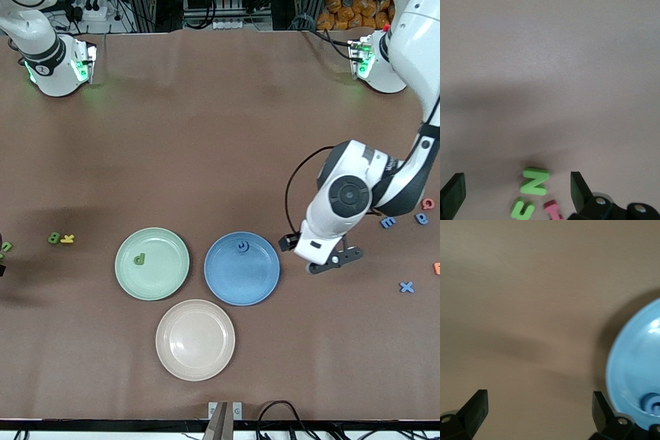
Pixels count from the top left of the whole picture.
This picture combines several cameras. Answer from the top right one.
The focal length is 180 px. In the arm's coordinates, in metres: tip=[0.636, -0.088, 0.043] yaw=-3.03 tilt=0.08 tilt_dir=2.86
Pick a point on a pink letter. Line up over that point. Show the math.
Pink letter: pixel (553, 210)
Spot straight below the gripper: (517, 154)
Gap right in the image ≈ 0.042 m
Gap up in the image ≈ -0.074 m
Image right, in the arm's axes = (cos(yaw), sin(yaw)) = (cos(-3.03), sin(-3.03)) = (-0.994, -0.111)
Image up, in the arm's axes = (-sin(yaw), cos(yaw)) = (0.111, -0.994)
Move = gap right × image right + gap up × image up = 0.042 × (-0.994, -0.111) + (-0.074) × (0.111, -0.994) = (-0.050, 0.069) m
New position = tip + move = (0.636, -0.088) + (-0.050, 0.069) = (0.586, -0.019) m
Length of the move = √((-0.050)² + 0.069²) = 0.085 m
Lined up before moving (within 0.02 m)? 0.085 ≥ 0.02, so no
